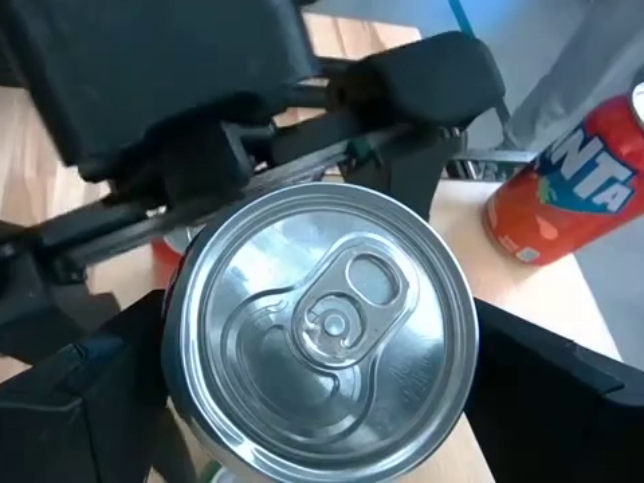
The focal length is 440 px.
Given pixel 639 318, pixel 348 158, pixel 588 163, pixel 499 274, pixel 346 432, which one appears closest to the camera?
pixel 346 432

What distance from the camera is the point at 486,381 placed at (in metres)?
0.090

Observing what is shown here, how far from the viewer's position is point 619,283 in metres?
1.795

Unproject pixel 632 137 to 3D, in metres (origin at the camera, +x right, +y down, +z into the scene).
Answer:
(0.162, -0.054, 0.243)

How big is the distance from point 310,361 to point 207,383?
0.018m

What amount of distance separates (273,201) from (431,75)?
0.076 m

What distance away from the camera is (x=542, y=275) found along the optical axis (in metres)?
0.337

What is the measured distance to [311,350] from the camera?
7.5cm

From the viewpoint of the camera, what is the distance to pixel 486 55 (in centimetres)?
13.4

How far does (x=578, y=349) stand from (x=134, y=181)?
0.113 metres

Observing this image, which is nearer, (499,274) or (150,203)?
(150,203)

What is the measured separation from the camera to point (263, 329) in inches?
2.97

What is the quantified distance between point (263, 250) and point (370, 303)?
0.070 feet

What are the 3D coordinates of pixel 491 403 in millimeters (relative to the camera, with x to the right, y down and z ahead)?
(33, 32, 88)

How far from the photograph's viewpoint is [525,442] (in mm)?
79

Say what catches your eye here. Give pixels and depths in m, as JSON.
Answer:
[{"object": "orange can", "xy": [597, 175], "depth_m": 0.256}]

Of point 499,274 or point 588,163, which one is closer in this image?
point 588,163

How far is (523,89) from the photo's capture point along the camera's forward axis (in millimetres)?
2250
